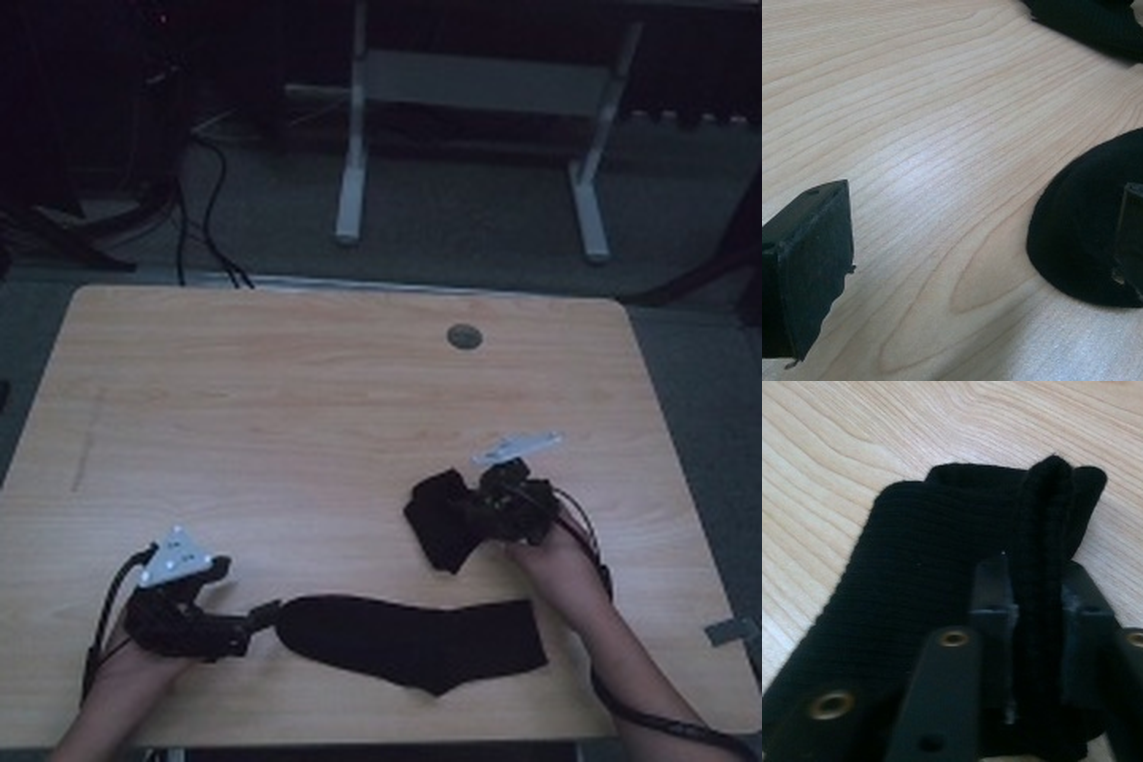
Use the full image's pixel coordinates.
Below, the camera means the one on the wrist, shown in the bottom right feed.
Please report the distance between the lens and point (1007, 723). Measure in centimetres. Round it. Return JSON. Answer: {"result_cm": 8}
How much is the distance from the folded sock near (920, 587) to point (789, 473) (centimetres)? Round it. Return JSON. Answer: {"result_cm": 10}
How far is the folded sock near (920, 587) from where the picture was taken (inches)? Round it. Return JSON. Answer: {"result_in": 4}
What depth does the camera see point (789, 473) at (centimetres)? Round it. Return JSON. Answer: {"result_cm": 15}
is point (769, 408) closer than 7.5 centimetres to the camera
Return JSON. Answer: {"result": false}
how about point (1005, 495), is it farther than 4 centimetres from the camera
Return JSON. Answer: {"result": true}
